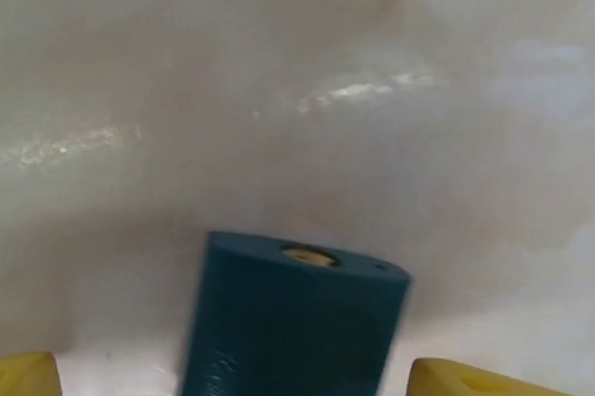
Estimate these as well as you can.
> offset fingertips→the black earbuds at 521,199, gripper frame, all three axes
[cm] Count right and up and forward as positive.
Black earbuds not found.
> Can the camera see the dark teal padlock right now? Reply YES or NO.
YES.
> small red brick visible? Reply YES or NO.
NO.
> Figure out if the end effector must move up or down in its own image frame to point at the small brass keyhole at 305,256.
up
